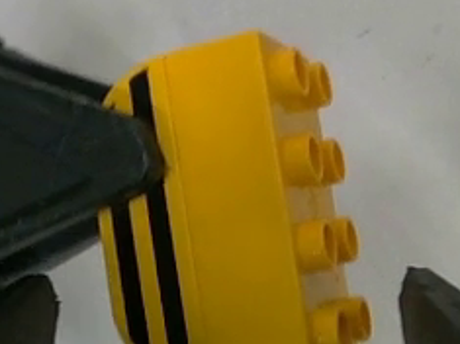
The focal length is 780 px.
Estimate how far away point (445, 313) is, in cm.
11.8
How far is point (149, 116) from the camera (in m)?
0.144
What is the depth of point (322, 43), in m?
0.292
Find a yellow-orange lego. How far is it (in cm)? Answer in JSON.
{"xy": [231, 253], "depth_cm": 13.8}
